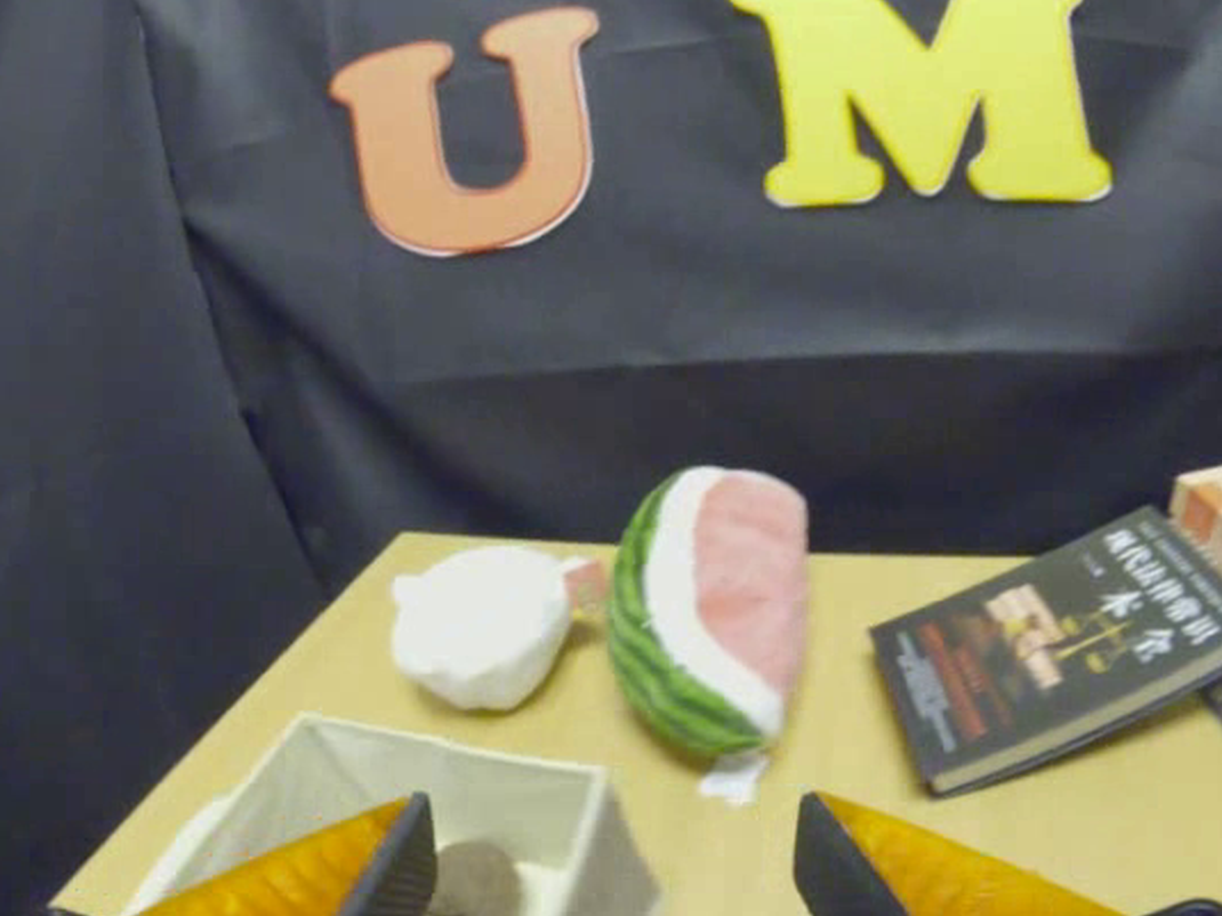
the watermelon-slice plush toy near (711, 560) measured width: 13.7 cm
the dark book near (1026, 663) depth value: 44.2 cm
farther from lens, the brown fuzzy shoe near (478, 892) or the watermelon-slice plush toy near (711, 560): The watermelon-slice plush toy
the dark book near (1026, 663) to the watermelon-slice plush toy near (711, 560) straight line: 24.0 cm
